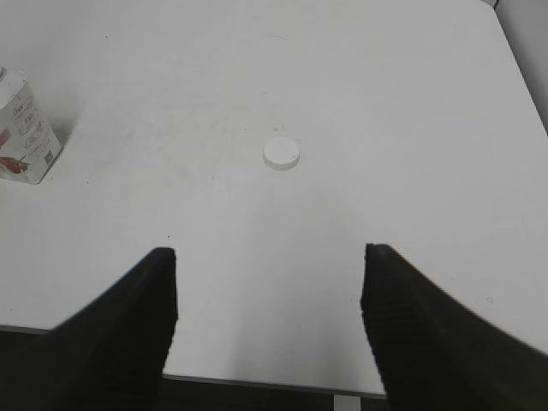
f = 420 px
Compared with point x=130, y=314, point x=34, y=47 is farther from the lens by 46.3cm.
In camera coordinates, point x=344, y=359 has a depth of 34.0cm.
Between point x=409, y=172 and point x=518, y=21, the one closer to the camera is point x=409, y=172.
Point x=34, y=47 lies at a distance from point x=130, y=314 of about 58.2cm.
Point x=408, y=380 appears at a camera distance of 9.0cm.
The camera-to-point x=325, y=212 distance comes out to 42.1cm.
